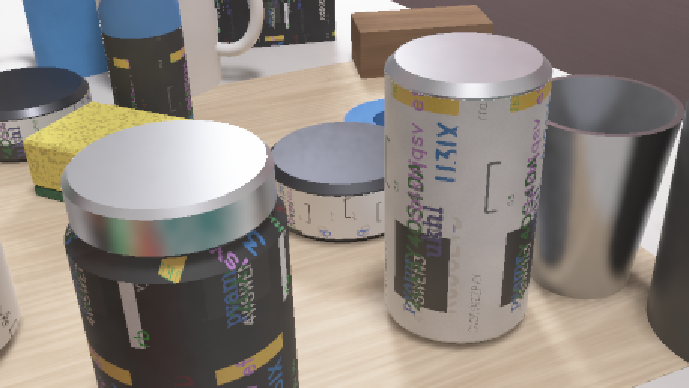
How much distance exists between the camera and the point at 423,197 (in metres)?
0.338

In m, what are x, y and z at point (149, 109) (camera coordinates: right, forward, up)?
(-0.122, 0.537, 0.053)

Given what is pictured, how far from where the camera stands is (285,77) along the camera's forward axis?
2.166 ft

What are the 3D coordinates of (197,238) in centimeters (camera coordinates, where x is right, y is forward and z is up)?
(-3.8, 22.1, -1.2)

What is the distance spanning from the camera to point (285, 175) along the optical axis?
44.4 centimetres

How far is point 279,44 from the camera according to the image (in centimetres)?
72.5

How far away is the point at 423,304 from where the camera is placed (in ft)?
1.190

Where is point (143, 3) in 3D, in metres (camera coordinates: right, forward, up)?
(-0.118, 0.510, 0.112)

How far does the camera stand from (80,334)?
0.386 metres

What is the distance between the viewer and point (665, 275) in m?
0.362

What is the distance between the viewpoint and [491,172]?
327 millimetres

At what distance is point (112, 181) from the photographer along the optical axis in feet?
0.755
